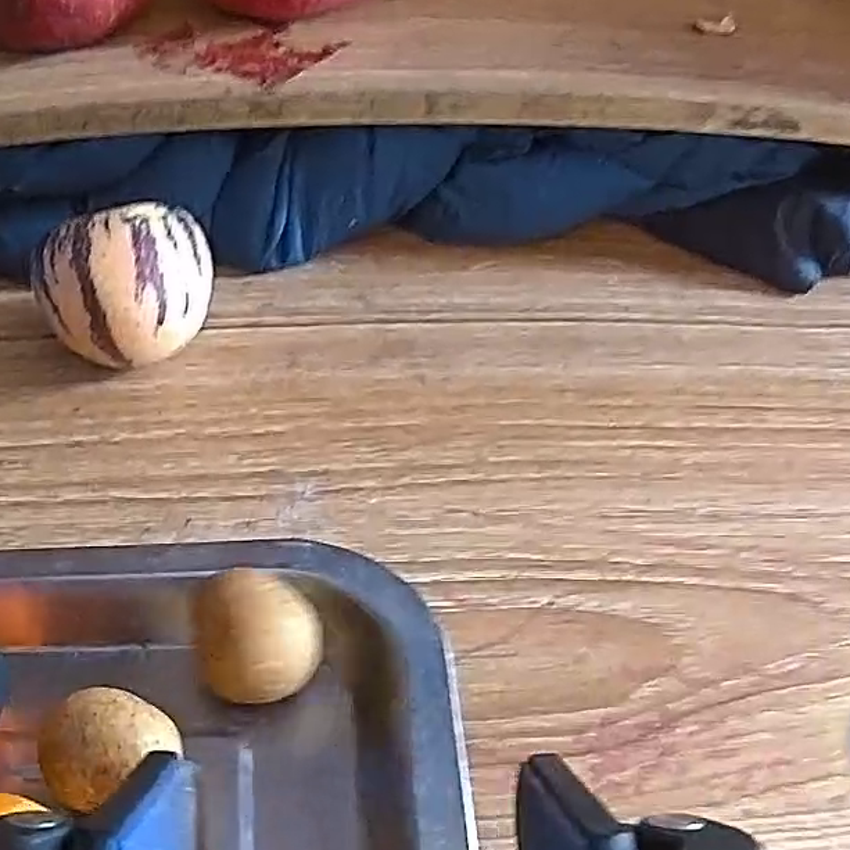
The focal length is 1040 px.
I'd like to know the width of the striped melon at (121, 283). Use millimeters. About 50 mm.
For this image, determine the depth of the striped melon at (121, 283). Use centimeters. About 26.9 cm.
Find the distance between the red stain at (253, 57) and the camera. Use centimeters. It's roughly 30.1 cm from the lens.
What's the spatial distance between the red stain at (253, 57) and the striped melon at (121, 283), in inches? The distance is about 3.7 in.
